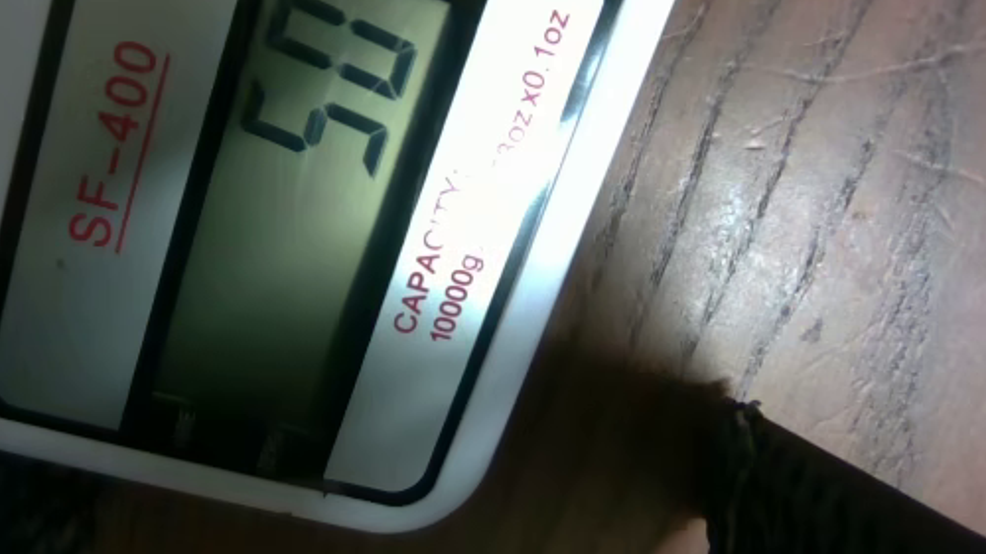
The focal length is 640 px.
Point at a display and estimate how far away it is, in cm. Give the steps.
Pixel: (348, 32)
Opposite edges: (213, 169), (377, 218)
Size in the image = sqrt((377 - 213)**2 + (218 - 169)**2) = 171 px
True size ~ 1.9 cm
Distance = focal length * true size / size in the image = 640 * 1.9 / 171 = 7.1 cm
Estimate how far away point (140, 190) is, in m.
0.071
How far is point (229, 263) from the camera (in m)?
0.074
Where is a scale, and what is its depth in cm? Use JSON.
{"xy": [202, 111], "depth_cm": 7.0}
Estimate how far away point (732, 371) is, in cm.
9.4
